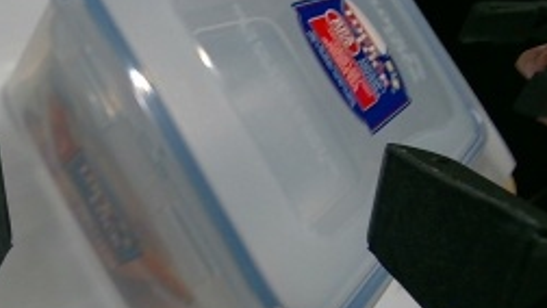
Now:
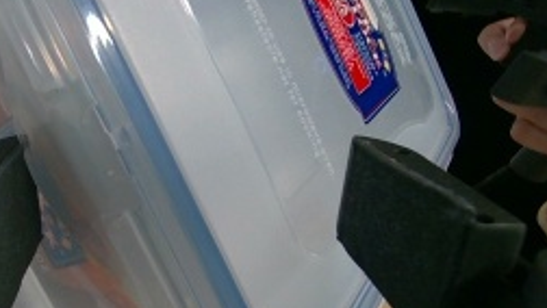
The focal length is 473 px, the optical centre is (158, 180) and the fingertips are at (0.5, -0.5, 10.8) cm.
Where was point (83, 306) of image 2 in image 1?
[143, 294]
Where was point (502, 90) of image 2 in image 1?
[523, 103]
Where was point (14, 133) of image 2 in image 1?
[83, 160]
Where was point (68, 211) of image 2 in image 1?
[128, 214]
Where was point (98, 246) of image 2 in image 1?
[150, 238]
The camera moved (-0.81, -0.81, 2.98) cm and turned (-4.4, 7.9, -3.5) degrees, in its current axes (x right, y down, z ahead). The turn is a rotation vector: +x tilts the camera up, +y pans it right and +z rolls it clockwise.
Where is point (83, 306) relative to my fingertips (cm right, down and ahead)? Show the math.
Same point in image 1: (143, 294)
Lens distortion: small
Corrected for the turn = (143, 294) rotated by (4.4, -7.9, 3.5) degrees = (72, 254)
Disparity in y = 254 - 306 = -52 px
Pixels from centre = 254 - 180 = 74 px
Depth = (focal length · move down - pixels from centre · move ahead) / disparity = (473 · (-0.81) - 74 · 2.98) / (-52) = (-383.13 - 220.52) / (-52) = -603.65 / (-52) = 11.6 cm
Right of the camera = (x - centre x) · depth / focal length = (83 - 158) · 11.6 / 473 = -1.8 cm
Down from the camera = (y - centre y) · depth / focal length = (306 - 180) · 11.6 / 473 = 3.1 cm
From the fingertips = (right, down, depth) - fingertips = (-1.8, 3.1, 11.6) - (0.5, -0.5, 10.8) = (-2.3, 3.6, 0.8) cm
Would closing now pinch that exact spot? no
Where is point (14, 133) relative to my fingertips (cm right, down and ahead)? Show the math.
Same point in image 1: (83, 160)
Lens distortion: small
Corrected for the turn = (83, 160) rotated by (4.4, -7.9, 3.5) degrees = (16, 115)
Disparity in y = 115 - 133 = -18 px
Pixels from centre = 115 - 180 = -65 px
Depth = (focal length · move down - pixels from centre · move ahead) / disparity = (473 · (-0.81) - (-65) · 2.98) / (-18) = (-383.13 - (-193.7)) / (-18) = -189.43 / (-18) = 10.5 cm
Right of the camera = (x - centre x) · depth / focal length = (14 - 158) · 10.5 / 473 = -3.2 cm
Down from the camera = (y - centre y) · depth / focal length = (133 - 180) · 10.5 / 473 = -1.0 cm
From the fingertips = (right, down, depth) - fingertips = (-3.2, -1.0, 10.5) - (0.5, -0.5, 10.8) = (-3.7, -0.5, -0.3) cm
Would closing now pinch that exact spot? maybe
